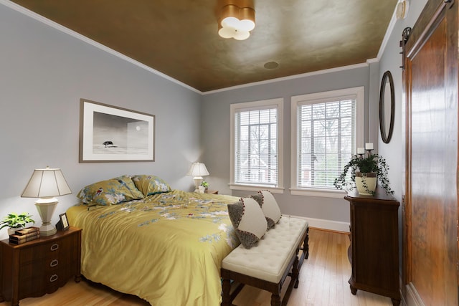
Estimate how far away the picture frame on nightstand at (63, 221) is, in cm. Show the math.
Endpoints: (62, 213), (62, 230)
Actual size ≈ 18.7 cm
Size in pixels = 230 - 213 = 17 px
Focal length ≈ 220 px
Distance = focal length · actual size / size in pixels = 220 · 18.7 / 17 = 242.0 cm
